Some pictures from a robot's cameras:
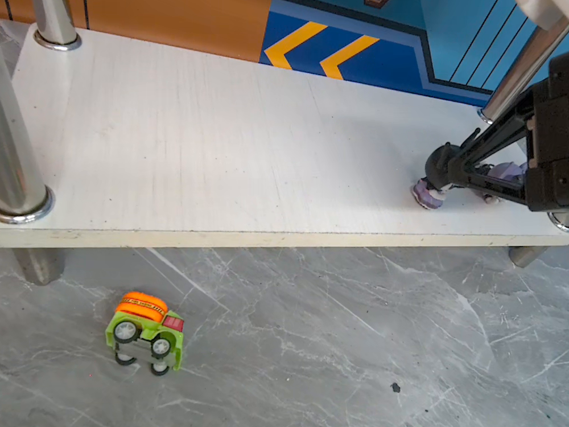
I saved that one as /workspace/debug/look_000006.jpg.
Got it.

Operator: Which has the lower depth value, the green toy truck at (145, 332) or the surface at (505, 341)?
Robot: green toy truck at (145, 332)
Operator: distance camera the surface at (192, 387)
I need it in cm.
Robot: 25.2
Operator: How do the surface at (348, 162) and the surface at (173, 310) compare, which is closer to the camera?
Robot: surface at (173, 310)
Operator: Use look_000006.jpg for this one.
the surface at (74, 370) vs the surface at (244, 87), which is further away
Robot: surface at (244, 87)
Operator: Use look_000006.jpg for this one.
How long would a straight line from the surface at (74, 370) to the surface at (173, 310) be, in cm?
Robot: 6.6
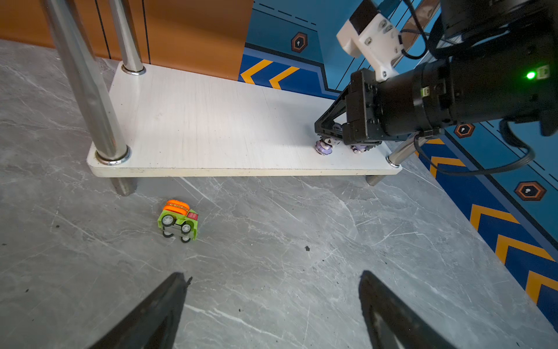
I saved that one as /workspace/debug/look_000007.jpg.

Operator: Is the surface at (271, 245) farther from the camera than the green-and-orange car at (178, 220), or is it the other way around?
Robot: surface at (271, 245)
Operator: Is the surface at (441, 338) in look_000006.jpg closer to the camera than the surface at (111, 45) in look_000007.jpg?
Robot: Yes.
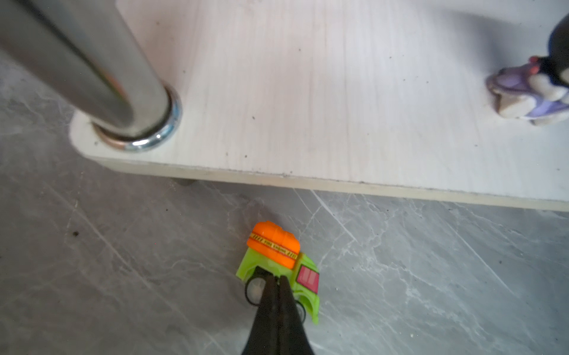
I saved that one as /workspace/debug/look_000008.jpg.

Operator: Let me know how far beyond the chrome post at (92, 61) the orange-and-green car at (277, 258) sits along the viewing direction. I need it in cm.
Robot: 6.1
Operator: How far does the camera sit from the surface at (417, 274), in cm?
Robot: 14.1
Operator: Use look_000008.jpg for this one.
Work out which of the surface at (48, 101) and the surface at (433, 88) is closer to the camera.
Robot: surface at (433, 88)
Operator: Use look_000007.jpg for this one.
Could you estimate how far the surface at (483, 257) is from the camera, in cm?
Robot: 43.0
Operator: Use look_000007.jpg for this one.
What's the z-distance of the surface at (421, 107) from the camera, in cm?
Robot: 17.0
